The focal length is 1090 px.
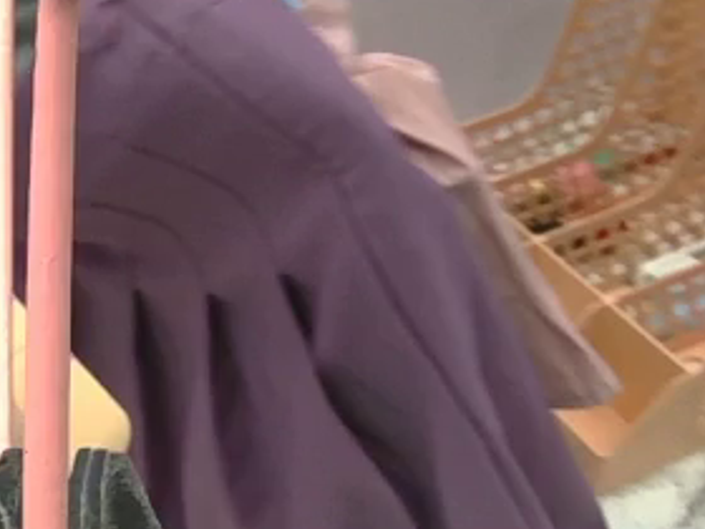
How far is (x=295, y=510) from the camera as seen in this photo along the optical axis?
481mm

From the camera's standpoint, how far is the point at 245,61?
372 millimetres

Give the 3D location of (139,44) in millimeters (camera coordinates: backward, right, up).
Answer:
(-373, -74, 76)

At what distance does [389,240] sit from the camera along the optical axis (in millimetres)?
394

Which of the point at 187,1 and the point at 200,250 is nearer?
the point at 187,1

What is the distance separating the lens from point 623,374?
0.806 m

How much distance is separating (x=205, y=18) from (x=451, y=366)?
0.502 ft

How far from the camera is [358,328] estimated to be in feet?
1.357

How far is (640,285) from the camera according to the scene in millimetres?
909

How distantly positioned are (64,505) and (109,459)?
2.1 centimetres

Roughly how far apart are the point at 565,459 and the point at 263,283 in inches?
6.92

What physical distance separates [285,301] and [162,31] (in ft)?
0.381

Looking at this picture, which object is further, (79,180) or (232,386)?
(232,386)

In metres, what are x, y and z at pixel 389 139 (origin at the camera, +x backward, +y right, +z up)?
(-0.384, 0.010, 0.042)

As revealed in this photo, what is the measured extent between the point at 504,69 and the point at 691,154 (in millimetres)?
220

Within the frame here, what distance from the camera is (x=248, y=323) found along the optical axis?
1.487ft

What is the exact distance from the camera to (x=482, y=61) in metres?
1.077

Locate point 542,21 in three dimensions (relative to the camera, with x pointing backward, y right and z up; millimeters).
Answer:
(-1101, 170, 227)

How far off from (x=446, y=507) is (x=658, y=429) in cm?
35.4

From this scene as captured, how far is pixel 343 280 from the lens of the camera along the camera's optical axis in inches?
15.92
